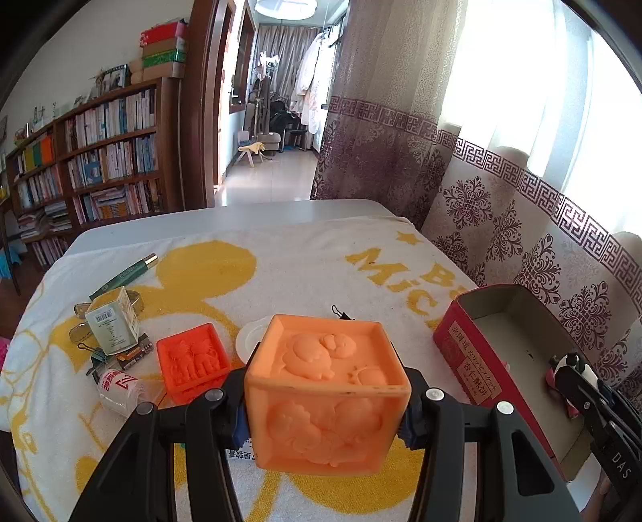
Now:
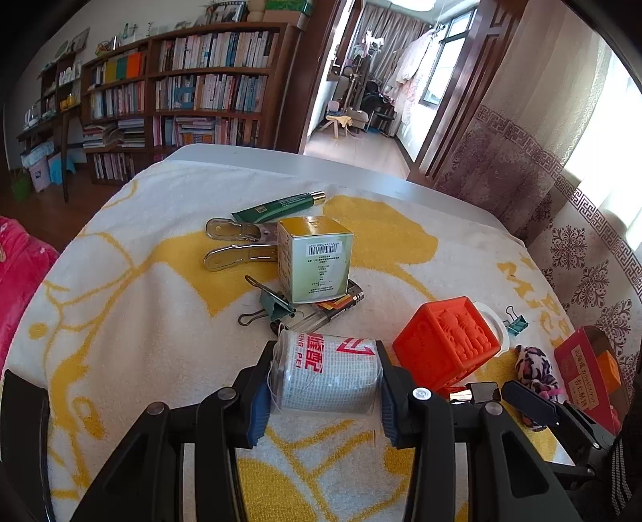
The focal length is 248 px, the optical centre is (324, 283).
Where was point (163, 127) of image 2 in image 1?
[83, 205]
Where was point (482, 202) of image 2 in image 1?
[356, 193]
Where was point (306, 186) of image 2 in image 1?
[151, 249]
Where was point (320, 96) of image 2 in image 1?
[227, 131]
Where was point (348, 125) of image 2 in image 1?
[262, 151]
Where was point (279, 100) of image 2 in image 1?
[175, 152]
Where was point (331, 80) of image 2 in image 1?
[236, 111]
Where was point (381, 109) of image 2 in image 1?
[293, 125]
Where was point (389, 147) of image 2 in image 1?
[308, 160]
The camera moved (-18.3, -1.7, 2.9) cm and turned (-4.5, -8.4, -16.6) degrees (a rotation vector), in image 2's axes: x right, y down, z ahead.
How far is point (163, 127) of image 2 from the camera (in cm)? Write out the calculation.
Match in image 1: (83, 205)
Lens distortion: too large to triangulate
Depth ~ 103.6 cm
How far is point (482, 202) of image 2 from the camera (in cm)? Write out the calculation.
Match in image 1: (356, 193)
Lens distortion: too large to triangulate
Depth ~ 53.1 cm
